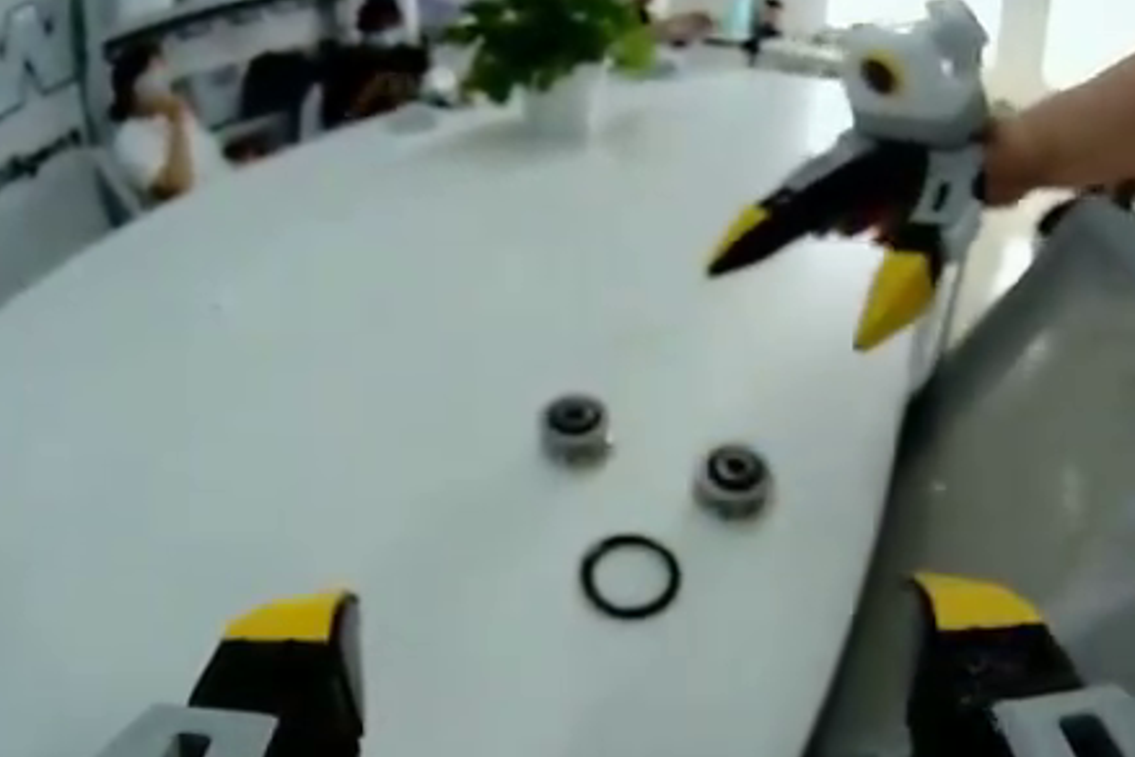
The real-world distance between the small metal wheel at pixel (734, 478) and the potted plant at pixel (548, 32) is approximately 75 centimeters.
